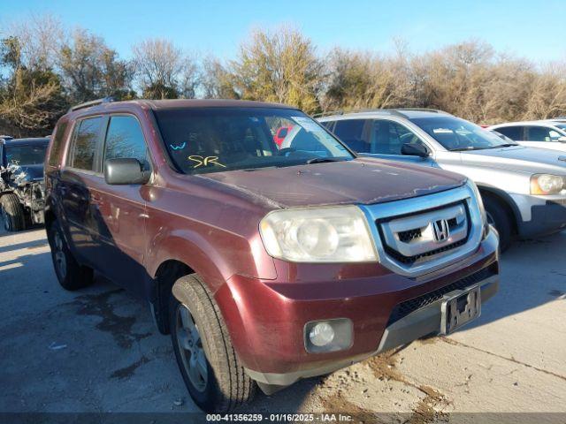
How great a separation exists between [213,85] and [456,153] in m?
33.1

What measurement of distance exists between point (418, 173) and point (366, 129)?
3.79 m

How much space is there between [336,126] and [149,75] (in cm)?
3218

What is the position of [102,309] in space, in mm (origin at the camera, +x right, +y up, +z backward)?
(-1755, -948, -4383)

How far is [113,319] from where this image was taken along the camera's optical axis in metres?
4.13

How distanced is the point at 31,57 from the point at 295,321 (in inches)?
1263

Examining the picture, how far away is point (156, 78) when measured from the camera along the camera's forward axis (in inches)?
1407

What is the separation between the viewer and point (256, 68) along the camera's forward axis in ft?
101

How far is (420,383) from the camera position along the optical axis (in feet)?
9.36

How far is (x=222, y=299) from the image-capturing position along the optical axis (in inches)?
89.4

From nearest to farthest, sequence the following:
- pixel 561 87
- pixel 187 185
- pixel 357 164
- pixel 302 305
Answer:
pixel 302 305
pixel 187 185
pixel 357 164
pixel 561 87

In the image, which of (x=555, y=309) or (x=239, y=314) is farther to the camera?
(x=555, y=309)

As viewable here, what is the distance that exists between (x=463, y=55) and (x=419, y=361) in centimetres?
3772

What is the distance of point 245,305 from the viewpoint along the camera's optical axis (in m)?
2.14

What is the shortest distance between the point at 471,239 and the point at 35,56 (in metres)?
32.4

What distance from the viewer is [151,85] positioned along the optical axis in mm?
35094

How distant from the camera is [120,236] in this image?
338 cm

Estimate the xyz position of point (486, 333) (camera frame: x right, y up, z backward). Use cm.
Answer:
(157, -93, -347)

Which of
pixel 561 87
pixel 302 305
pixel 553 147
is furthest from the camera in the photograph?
pixel 561 87

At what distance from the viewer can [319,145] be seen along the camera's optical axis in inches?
150

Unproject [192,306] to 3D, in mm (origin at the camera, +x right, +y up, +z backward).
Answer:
(-498, -522, -2480)

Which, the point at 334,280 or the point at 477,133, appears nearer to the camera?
the point at 334,280

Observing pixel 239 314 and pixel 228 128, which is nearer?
pixel 239 314
